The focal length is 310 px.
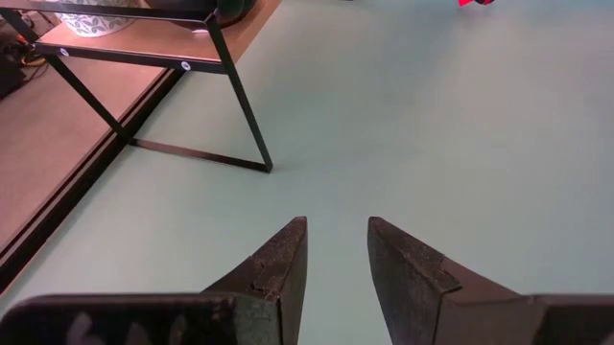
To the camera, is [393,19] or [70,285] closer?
[70,285]

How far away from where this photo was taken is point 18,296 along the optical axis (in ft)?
0.969

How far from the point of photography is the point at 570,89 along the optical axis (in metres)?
0.366

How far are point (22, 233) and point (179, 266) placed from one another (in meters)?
0.188

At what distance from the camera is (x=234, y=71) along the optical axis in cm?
23.3

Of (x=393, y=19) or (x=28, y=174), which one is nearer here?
(x=393, y=19)

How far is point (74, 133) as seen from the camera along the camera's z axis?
4.610 ft

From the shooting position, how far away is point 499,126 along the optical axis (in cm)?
34.6

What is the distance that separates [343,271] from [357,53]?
327 millimetres

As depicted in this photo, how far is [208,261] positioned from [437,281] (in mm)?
266

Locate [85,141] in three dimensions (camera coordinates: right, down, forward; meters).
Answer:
(-0.979, -0.151, 1.345)

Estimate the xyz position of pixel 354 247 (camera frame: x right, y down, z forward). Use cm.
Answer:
(4.1, 6.5, 28.3)

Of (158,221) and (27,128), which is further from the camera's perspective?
(27,128)

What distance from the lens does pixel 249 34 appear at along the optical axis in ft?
0.844

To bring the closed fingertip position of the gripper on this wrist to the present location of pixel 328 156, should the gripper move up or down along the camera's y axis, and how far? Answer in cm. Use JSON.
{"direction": "up", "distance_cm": 4.1}

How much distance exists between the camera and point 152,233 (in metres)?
0.318

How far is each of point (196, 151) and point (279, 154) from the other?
10.5 centimetres

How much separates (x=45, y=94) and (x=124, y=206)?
1.916 meters

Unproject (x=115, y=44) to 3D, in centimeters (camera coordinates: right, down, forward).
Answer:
(-16.2, -10.9, 25.6)

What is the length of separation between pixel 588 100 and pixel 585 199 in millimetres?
144

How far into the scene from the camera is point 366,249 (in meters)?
0.280

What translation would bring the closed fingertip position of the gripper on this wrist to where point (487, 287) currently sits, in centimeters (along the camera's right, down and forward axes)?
(2.5, 0.3, -4.9)

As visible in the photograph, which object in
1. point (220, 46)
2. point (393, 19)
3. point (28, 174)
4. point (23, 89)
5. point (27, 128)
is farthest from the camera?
point (23, 89)

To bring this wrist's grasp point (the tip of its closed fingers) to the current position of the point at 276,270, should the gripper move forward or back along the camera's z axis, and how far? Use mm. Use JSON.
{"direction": "back", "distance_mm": 42}

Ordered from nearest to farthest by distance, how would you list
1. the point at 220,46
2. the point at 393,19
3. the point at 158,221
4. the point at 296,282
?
the point at 296,282, the point at 220,46, the point at 158,221, the point at 393,19

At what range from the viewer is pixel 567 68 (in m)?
0.386

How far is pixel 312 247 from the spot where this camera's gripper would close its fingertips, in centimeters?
18.4
